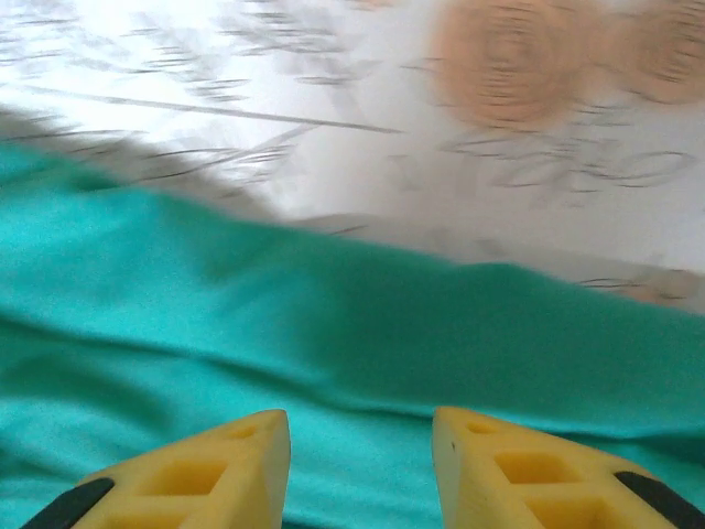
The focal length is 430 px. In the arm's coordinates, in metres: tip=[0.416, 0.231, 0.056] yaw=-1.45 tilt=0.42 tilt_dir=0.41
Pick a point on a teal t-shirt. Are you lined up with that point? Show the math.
Teal t-shirt: pixel (162, 319)
Spot straight below the gripper: (372, 386)
Error right in the picture ≈ -0.063 m
Error up in the picture ≈ 0.019 m
Picture right, in the arm's axes = (cos(yaw), sin(yaw)) = (cos(-1.45), sin(-1.45)) = (0.121, -0.993)
Picture up, in the arm's axes = (-sin(yaw), cos(yaw)) = (0.993, 0.121)
Move = error right × picture right + error up × picture up = -0.063 × (0.121, -0.993) + 0.019 × (0.993, 0.121) = (0.011, 0.065) m
New position = tip + move = (0.416, 0.231) + (0.011, 0.065) = (0.427, 0.296) m
Distance to move = √(0.011² + 0.065²) = 0.066 m
Lined up (within 0.02 m)? 0.066 ≥ 0.02, so no
